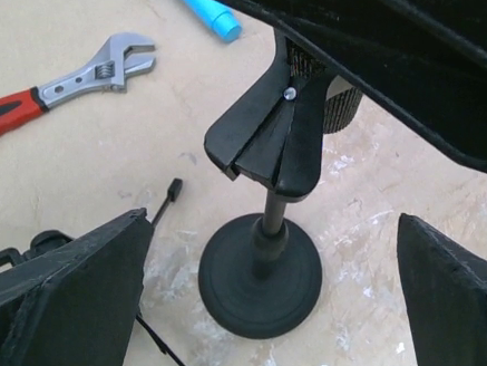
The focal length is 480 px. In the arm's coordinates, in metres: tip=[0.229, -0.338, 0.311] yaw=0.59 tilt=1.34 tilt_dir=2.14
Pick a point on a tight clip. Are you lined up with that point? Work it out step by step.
Tight clip: pixel (271, 136)
Spot straight below the gripper: (259, 338)
Error right in the image ≈ -0.001 m
Error up in the image ≈ 0.027 m
Image right, in the arm's axes = (cos(yaw), sin(yaw)) = (cos(0.59), sin(0.59)) = (0.831, 0.556)
Image up, in the arm's axes = (-sin(yaw), cos(yaw)) = (-0.556, 0.831)
Move = error right × image right + error up × image up = -0.001 × (0.831, 0.556) + 0.027 × (-0.556, 0.831) = (-0.016, 0.022) m
Goal = tip + move = (0.229, -0.338) + (-0.016, 0.022) = (0.213, -0.316) m
Length of the move = √((-0.016)² + 0.022²) = 0.027 m
Lined up (within 0.02 m)? 0.027 ≥ 0.02, so no
